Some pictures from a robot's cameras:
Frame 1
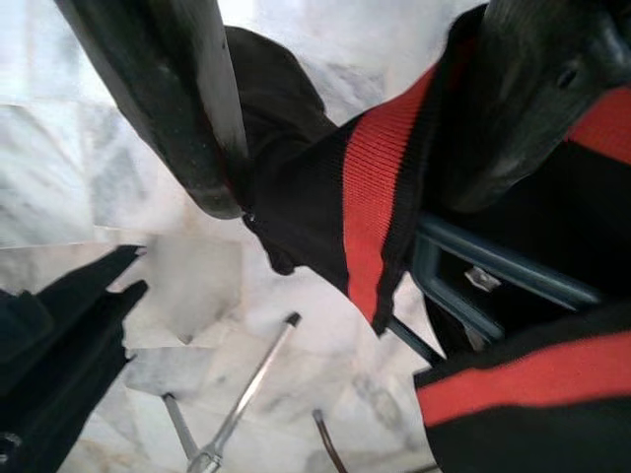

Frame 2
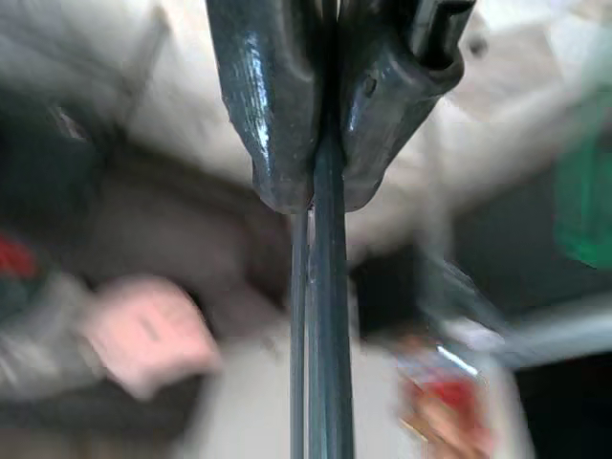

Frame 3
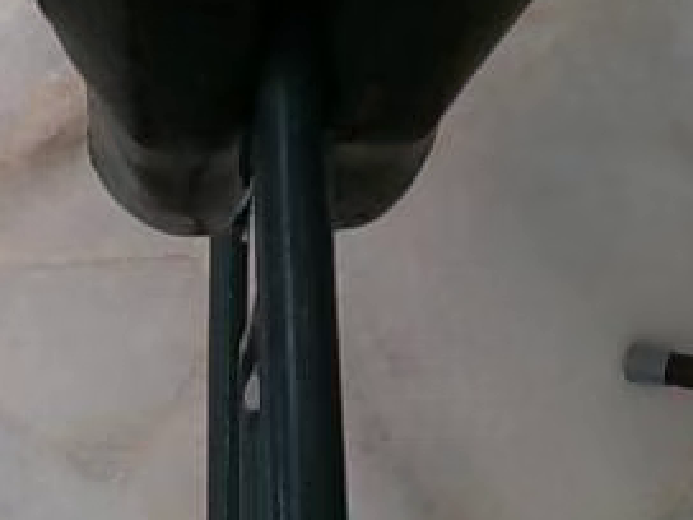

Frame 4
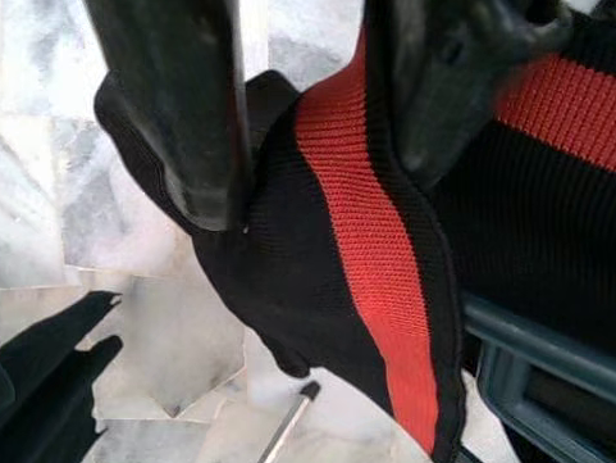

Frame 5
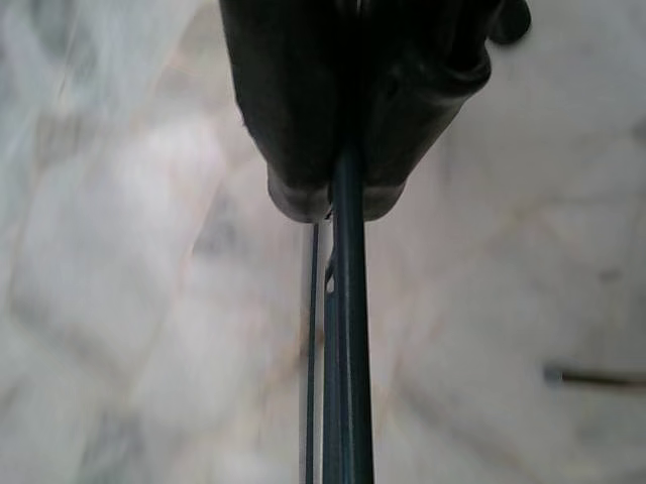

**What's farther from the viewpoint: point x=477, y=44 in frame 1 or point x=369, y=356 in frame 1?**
Point x=369, y=356 in frame 1.

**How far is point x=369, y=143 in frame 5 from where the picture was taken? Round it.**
7 cm.

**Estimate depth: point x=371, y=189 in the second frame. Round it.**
8 cm.

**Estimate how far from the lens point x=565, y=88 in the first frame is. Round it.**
7 cm.

